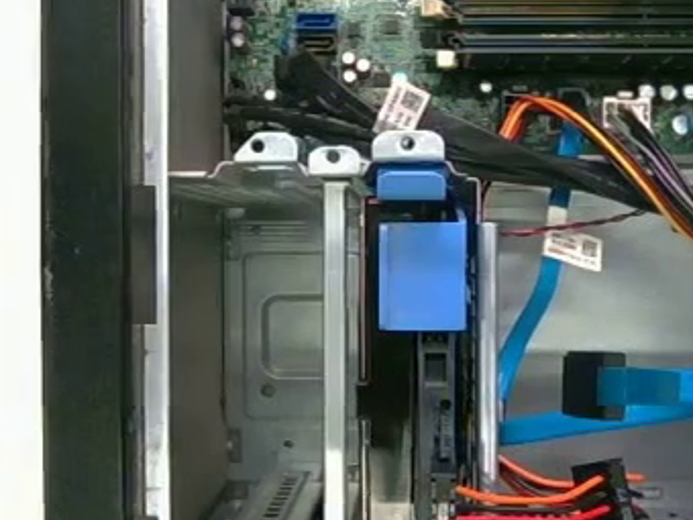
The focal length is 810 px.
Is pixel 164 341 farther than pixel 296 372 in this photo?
No

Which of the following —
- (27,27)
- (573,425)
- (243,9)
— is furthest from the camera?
(27,27)

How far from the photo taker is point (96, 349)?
0.609ft

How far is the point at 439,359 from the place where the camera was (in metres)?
0.203

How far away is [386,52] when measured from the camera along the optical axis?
0.336 meters

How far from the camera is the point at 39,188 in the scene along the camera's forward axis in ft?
0.613

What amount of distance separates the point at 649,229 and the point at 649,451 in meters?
0.098

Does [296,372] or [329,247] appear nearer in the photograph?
[329,247]

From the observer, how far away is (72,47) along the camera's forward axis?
0.185 meters

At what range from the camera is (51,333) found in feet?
0.610

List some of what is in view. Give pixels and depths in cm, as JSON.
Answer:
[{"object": "orange-red-yellow power plug", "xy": [553, 508], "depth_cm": 19.8}]

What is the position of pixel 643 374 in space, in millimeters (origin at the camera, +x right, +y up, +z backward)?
(63, -24, -167)

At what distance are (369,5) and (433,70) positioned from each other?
0.038 metres

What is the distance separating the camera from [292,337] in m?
0.352

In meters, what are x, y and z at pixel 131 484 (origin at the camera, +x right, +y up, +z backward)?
(-0.049, -0.052, -0.190)

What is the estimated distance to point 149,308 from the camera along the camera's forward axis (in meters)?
0.190

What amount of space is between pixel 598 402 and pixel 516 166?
0.418 ft

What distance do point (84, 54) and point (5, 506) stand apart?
265 millimetres
